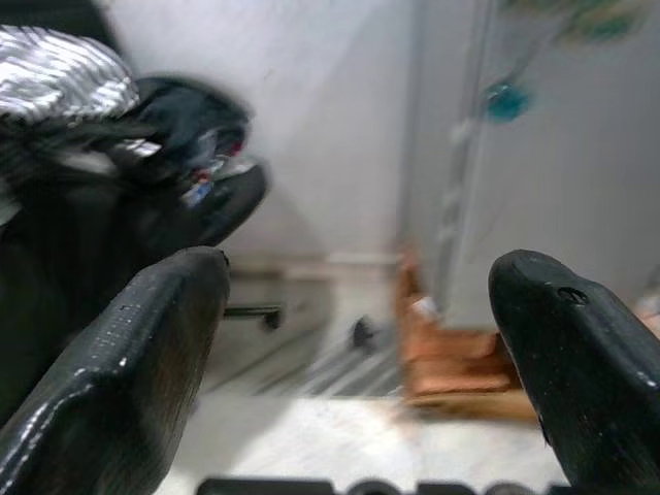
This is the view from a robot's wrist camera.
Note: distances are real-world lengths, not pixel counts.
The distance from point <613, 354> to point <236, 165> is 997 millimetres.
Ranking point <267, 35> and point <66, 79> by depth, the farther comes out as point <267, 35>.
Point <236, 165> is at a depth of 998 millimetres.
